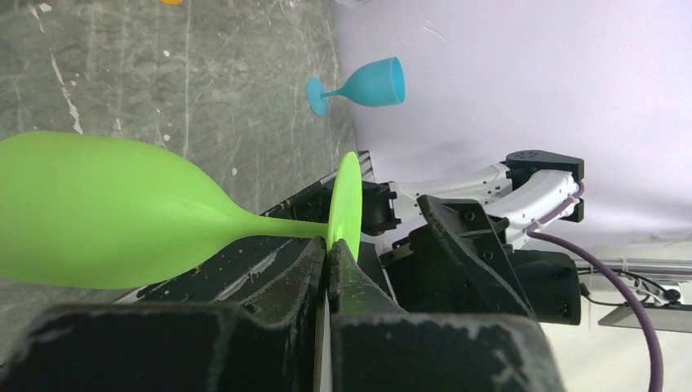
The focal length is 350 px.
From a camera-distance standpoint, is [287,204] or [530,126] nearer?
[287,204]

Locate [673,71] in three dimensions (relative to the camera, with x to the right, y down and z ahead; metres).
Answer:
(0.602, -0.232, 0.639)

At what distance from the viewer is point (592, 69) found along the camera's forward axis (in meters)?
0.675

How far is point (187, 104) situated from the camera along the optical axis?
1.340 ft

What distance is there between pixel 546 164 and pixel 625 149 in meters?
0.344

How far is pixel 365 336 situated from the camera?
3.2 cm

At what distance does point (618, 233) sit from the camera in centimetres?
78.4

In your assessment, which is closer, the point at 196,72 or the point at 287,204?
the point at 196,72

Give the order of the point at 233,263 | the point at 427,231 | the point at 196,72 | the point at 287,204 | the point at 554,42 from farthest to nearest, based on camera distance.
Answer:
the point at 554,42, the point at 287,204, the point at 233,263, the point at 196,72, the point at 427,231

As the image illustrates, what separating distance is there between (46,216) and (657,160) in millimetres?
942

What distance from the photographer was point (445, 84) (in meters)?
0.782

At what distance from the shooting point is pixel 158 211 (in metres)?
0.143

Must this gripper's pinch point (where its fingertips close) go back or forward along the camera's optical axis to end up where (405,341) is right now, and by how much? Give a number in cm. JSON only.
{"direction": "back", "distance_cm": 11.8}

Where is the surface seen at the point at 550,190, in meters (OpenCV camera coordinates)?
(0.275, -0.010, 0.468)

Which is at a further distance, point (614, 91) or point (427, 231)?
point (614, 91)

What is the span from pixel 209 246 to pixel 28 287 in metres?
0.219

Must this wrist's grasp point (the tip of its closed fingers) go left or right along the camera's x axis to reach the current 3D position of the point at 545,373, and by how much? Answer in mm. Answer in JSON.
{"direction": "right", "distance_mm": 23}

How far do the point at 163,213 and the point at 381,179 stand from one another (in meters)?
0.801

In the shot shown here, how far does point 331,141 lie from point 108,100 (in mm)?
453

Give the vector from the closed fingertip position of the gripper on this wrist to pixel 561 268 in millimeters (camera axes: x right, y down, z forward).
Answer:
(188, 42, 145)

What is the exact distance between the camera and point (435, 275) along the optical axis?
0.262 m

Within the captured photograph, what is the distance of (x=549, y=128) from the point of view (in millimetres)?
739

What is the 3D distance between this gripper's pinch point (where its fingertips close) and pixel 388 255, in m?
0.149

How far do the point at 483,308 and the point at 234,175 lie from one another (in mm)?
358

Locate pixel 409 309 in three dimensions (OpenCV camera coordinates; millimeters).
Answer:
(50, 87, 274)

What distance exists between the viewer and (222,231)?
0.493 ft

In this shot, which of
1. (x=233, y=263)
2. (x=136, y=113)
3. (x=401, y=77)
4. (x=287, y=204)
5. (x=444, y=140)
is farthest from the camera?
(x=444, y=140)
